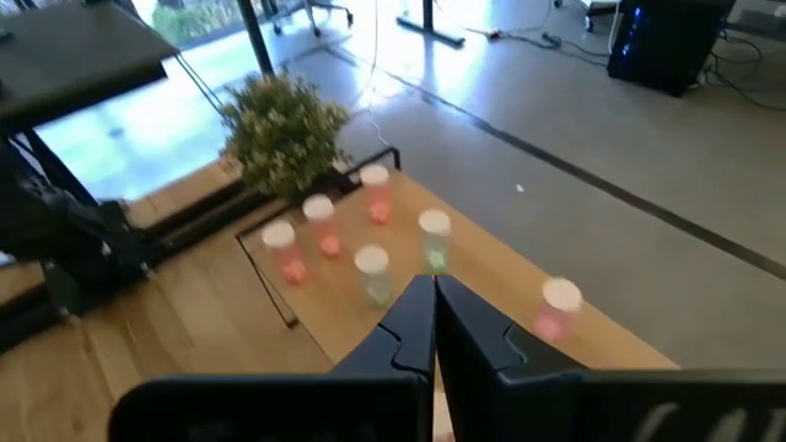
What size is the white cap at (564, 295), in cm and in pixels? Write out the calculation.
Physical size ≈ 2.6 cm
Endpoints: (543, 295), (581, 295)
Apparent size = 581 - 543 = 38 px
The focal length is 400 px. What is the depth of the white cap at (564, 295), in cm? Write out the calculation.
Distance = focal length · physical size / apparent size = 400 · 2.6 / 38 = 27.4 cm
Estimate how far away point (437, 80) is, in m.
2.608
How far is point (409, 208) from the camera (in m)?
0.437
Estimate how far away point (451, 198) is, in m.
1.849
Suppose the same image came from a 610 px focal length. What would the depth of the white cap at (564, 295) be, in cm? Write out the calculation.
Distance = focal length · physical size / apparent size = 610 · 2.6 / 38 = 41.7 cm
